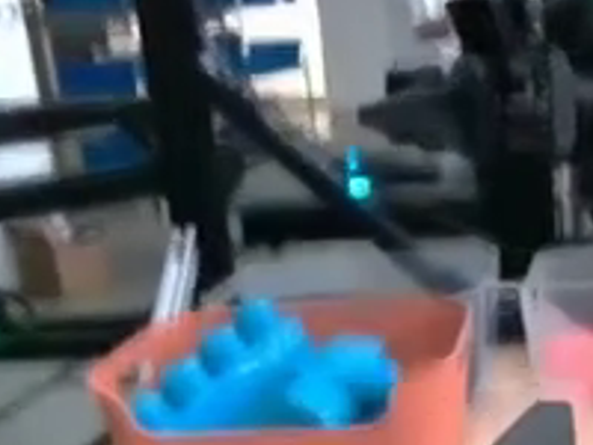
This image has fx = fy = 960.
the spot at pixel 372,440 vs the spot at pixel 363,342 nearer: the spot at pixel 372,440
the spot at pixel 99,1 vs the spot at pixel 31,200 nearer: the spot at pixel 31,200
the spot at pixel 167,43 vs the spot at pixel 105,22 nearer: the spot at pixel 167,43
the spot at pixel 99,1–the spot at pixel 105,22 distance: 99 mm
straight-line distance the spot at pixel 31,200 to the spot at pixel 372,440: 488 mm
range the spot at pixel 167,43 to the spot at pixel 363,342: 309 mm
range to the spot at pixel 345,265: 811 mm
